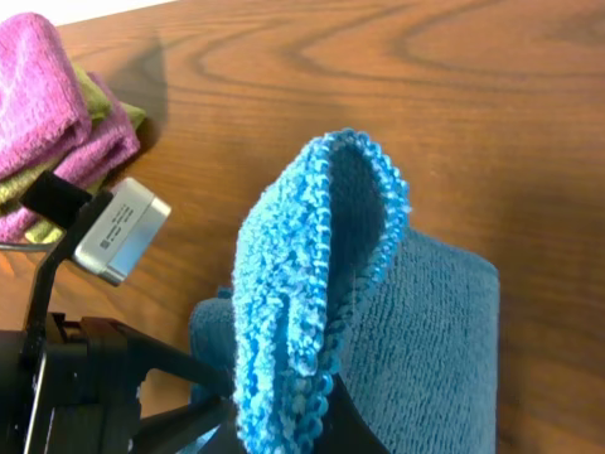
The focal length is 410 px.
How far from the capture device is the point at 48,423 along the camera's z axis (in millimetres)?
127

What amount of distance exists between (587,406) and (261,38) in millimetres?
349

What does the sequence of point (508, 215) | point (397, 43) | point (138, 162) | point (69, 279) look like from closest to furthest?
point (508, 215)
point (397, 43)
point (69, 279)
point (138, 162)

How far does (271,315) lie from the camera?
0.245ft

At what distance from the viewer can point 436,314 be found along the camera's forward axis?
0.529 feet

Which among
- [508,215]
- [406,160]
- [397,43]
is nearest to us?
[508,215]

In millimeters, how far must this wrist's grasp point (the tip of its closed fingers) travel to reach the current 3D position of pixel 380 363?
63

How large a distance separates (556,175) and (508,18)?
12.2cm

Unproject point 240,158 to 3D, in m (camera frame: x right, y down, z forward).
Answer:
(-0.048, -0.052, 0.309)

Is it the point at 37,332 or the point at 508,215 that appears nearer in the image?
the point at 37,332

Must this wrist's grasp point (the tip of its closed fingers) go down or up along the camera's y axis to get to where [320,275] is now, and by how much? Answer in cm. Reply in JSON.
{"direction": "up", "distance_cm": 2.6}

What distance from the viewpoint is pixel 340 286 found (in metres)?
0.09

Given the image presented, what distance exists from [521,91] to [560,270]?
11.0 centimetres

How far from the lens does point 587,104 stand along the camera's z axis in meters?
0.22

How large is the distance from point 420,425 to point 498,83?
20.2 centimetres

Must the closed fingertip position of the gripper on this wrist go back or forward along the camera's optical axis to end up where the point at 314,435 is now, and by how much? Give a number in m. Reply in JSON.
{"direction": "back", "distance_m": 0.038}

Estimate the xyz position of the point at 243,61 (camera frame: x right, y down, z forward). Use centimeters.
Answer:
(-5.3, -14.8, 36.2)

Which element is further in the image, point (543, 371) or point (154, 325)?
point (154, 325)

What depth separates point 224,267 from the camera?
0.27m

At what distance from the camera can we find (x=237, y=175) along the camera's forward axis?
0.992 feet

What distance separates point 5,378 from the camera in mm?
139

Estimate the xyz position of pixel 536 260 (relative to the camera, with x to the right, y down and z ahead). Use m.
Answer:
(0.111, 0.016, 0.199)

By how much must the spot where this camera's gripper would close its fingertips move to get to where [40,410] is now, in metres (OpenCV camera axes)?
(-0.078, 0.024, 0.030)

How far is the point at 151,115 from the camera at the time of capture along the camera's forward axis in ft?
1.26

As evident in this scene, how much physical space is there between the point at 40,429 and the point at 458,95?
266mm

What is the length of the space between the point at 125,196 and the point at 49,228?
9.03 inches

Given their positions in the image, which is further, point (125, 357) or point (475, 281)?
point (475, 281)
